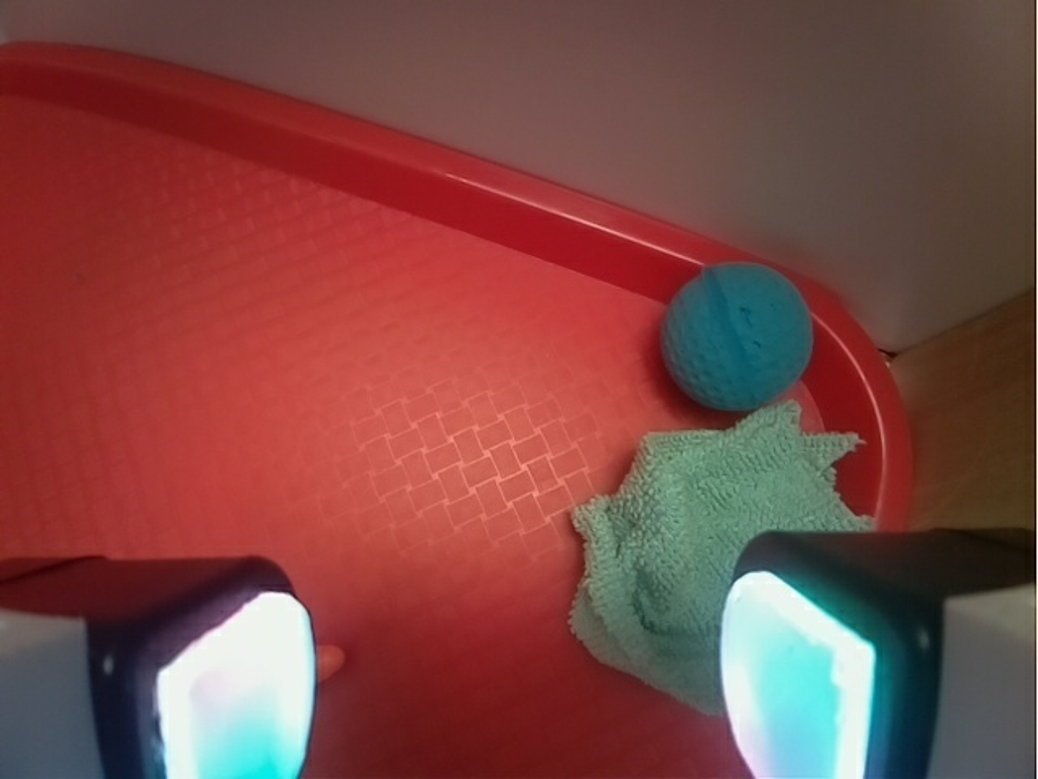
(1) will need to grip the blue ball near (735, 335), how wide is it
Solution: 0.037 m
(2) camera to the blue ball near (735, 335) distance pls
Solution: 0.131 m
(3) What's the distance from my viewpoint to the crumpled pale green cloth near (706, 546)?
Solution: 0.130 m
